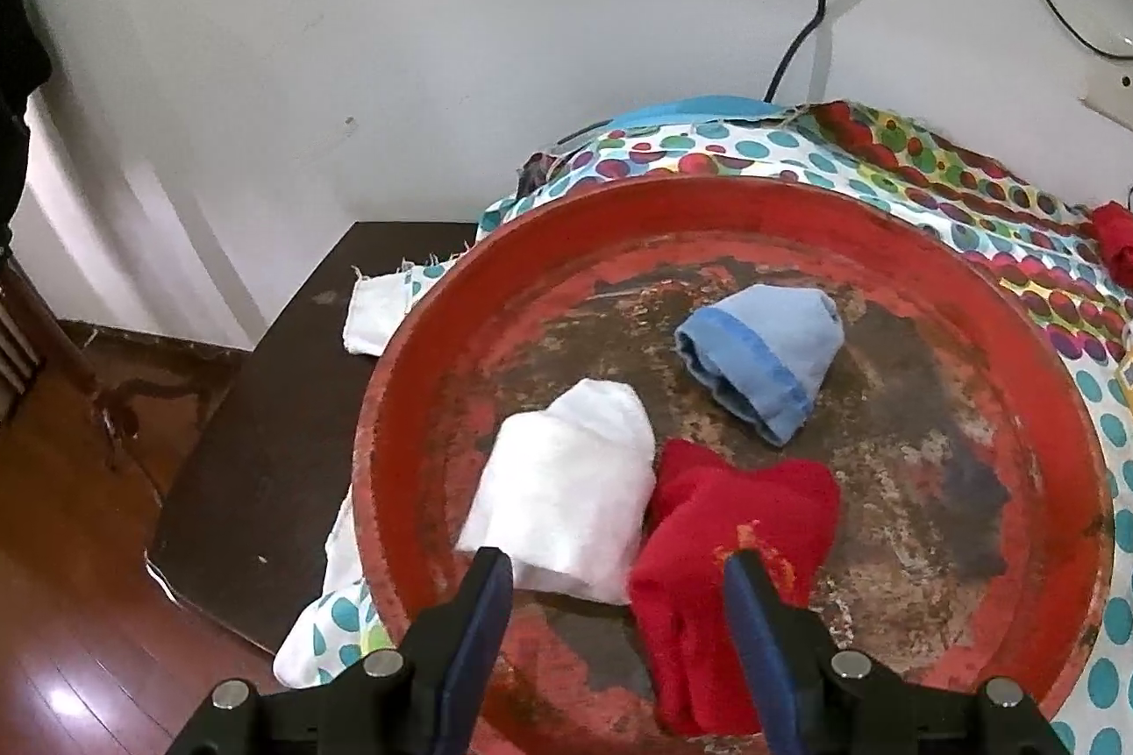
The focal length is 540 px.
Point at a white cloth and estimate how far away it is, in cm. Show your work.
Position in the image: (569, 473)
Opposite edges: (486, 465), (646, 503)
Apparent span = sqrt((646 - 486)**2 + (503 - 465)**2) = 164 px
Actual span ~ 5.6 cm
Distance = focal length * actual span / apparent span = 540 * 5.6 / 164 = 18.4 cm
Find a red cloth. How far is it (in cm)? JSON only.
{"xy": [710, 508], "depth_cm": 15.9}
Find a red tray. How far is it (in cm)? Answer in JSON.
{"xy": [968, 563], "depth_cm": 18.6}
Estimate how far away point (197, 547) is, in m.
0.349
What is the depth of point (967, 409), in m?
0.232
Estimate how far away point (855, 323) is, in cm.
26.7
